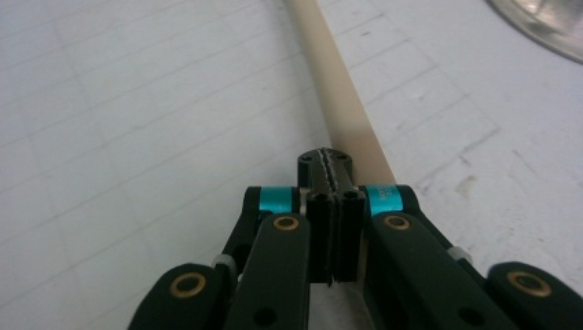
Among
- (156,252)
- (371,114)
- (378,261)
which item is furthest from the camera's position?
(371,114)

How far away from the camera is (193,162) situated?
114 millimetres

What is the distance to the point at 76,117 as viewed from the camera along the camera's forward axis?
121 mm

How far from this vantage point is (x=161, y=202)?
0.108 m

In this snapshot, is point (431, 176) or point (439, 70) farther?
point (439, 70)

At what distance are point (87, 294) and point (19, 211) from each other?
4.1 centimetres

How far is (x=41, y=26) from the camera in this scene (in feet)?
0.459

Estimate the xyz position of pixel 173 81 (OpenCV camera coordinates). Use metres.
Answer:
(-0.051, -0.036, 0.129)

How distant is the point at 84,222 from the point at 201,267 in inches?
2.82

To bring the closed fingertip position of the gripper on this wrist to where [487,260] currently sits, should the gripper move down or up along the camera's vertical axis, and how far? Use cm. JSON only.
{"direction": "down", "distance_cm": 2.7}

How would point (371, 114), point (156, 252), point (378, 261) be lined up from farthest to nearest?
point (371, 114) → point (156, 252) → point (378, 261)

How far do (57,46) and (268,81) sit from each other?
0.099m

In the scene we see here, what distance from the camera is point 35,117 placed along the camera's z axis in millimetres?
121

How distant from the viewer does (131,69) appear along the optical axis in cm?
13.1

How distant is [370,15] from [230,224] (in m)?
0.121

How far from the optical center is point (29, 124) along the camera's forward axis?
11.9 centimetres

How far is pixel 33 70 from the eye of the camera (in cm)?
13.0

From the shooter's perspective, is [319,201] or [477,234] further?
[477,234]

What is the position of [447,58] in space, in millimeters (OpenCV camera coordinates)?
(73, -49, 138)

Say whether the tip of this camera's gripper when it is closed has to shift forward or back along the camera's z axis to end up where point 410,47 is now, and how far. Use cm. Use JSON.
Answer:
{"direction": "forward", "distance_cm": 2.8}

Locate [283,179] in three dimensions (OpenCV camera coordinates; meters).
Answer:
(-0.003, 0.006, 0.113)

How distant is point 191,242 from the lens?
4.04 inches

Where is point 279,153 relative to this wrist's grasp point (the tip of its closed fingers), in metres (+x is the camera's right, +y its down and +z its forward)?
(-0.013, -0.011, 0.004)

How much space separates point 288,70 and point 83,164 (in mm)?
90

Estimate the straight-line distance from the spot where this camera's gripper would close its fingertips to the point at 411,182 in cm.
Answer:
3.7

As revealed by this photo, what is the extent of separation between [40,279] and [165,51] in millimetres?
100
